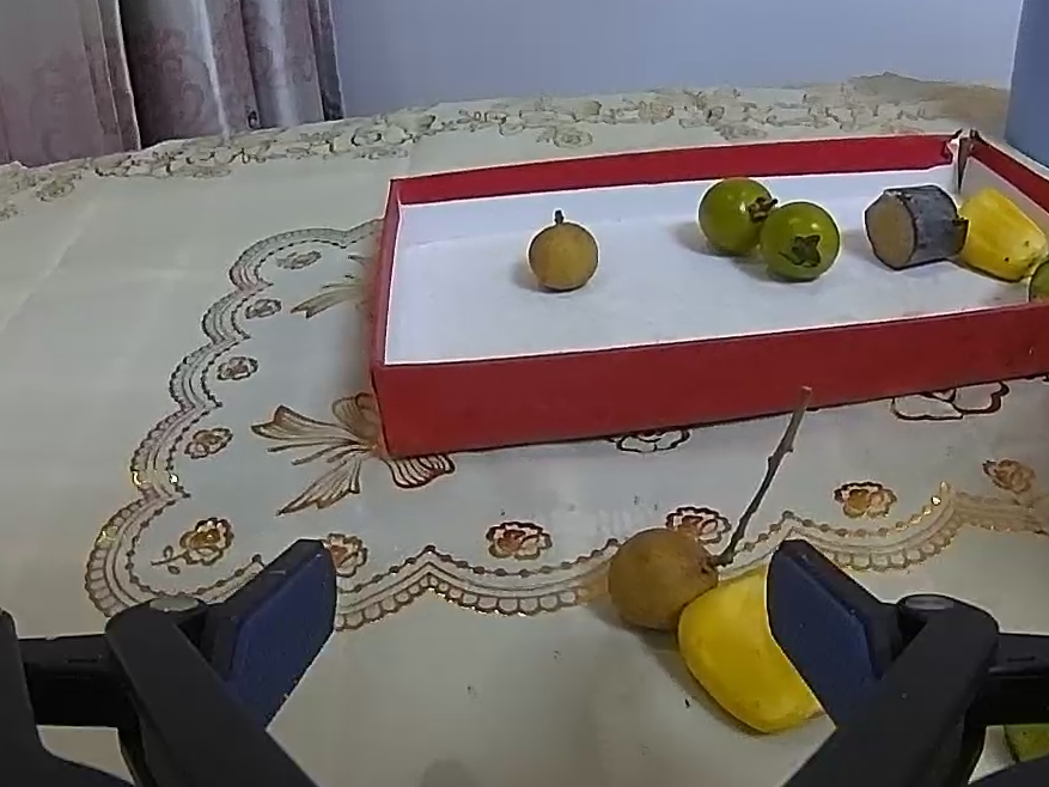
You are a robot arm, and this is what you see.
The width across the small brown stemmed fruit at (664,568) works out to one inch.
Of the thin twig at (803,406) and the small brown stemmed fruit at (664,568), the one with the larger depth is the thin twig.
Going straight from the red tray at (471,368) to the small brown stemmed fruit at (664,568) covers four inches.
